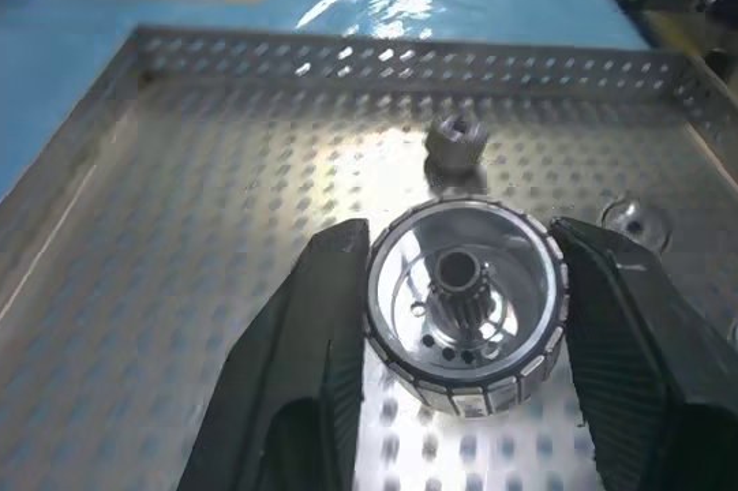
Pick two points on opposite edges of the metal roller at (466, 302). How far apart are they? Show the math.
Physical size ≈ 4.0 cm
Edges: (451, 412), (481, 197)
Apparent size = √((481 − 451)² + (412 − 197)²) = 217 px
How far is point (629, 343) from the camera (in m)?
0.069
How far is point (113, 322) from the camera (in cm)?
21.6
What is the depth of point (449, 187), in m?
0.299
